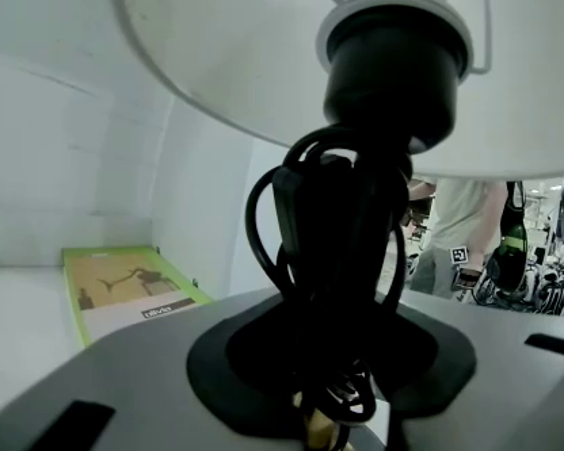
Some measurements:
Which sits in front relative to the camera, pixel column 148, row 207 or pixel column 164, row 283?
pixel column 164, row 283
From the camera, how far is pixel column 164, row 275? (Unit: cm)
30.6 cm
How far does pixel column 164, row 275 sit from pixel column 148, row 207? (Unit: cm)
15.4 cm
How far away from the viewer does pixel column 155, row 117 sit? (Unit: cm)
34.3 cm
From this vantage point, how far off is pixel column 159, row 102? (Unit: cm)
33.7 cm
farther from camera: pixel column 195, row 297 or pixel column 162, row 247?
pixel column 162, row 247
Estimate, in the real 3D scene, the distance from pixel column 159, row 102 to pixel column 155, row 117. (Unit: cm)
3.0 cm
